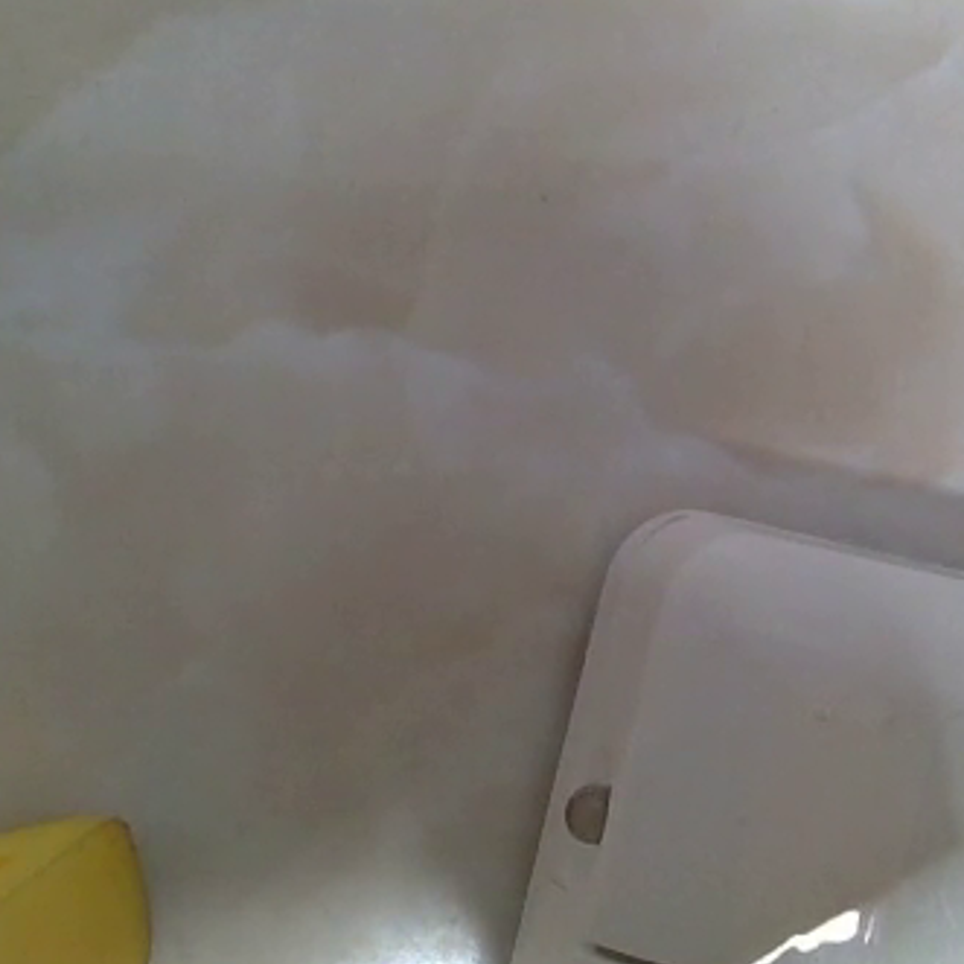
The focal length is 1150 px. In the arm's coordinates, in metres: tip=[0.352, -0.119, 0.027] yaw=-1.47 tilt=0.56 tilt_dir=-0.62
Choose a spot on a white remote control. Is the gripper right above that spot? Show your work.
White remote control: at (843, 741)
Where the gripper would land: (597, 874)
Gap right in the picture: about 0.021 m
Gap up in the picture: about 0.010 m
Picture right, in the arm's axes = (cos(yaw), sin(yaw)) = (cos(-1.47), sin(-1.47)) = (0.101, -0.995)
Picture up, in the arm's axes = (-sin(yaw), cos(yaw)) = (0.995, 0.101)
Move = gap right * picture right + gap up * picture up = 0.021 * (0.101, -0.995) + 0.010 * (0.995, 0.101) = (0.012, -0.020) m
Target = tip + move = (0.352, -0.119) + (0.012, -0.020) = (0.364, -0.139) m
Length of the move = sqrt(0.012^2 + (-0.020)^2) = 0.023 m
Lined up (within 0.02 m)? 0.023 >= 0.02, so no
